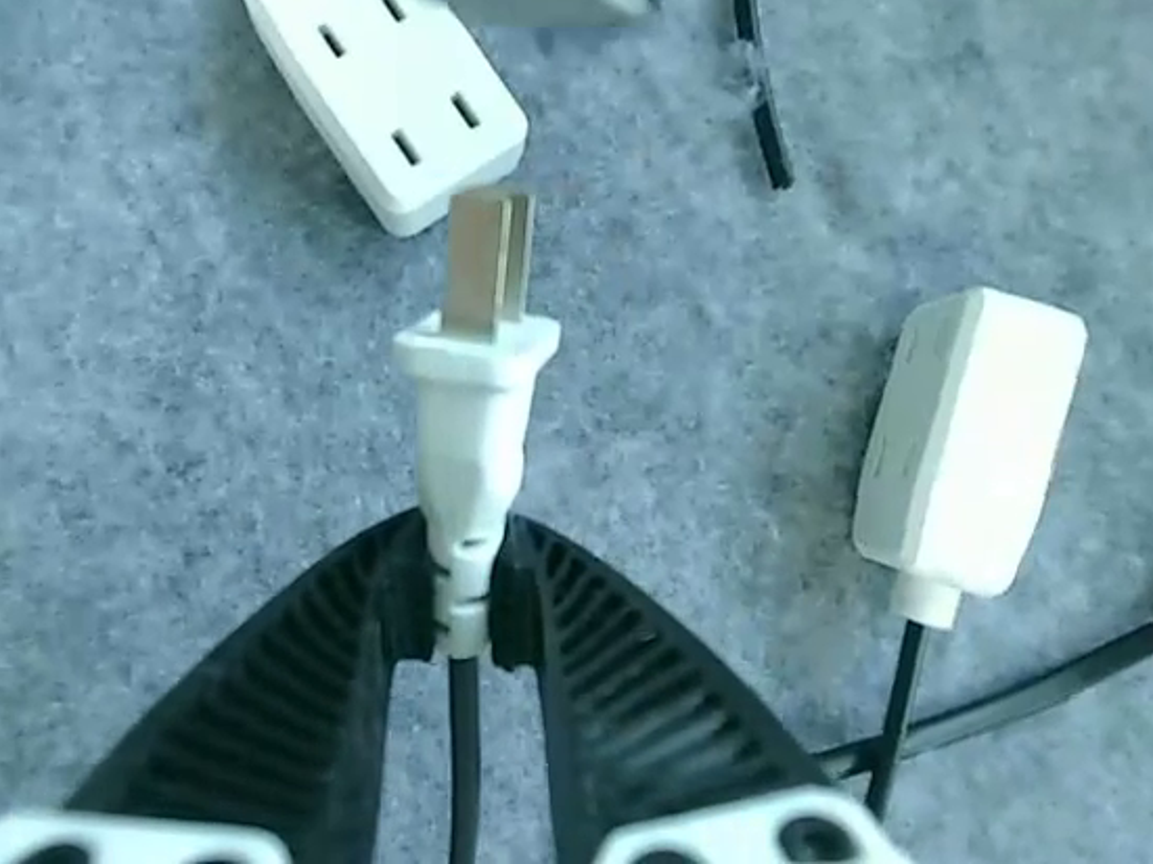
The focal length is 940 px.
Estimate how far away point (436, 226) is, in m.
0.178
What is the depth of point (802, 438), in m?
0.180
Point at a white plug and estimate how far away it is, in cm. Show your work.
Pixel: (963, 444)
Edge pixels: (914, 619), (1006, 295)
Span in pixels = sqrt((1006 - 914)**2 + (619 - 295)**2) = 337 px
Physical span ~ 5.7 cm
Distance = focal length * physical span / span in pixels = 940 * 5.7 / 337 = 15.9 cm
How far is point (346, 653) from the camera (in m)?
0.098
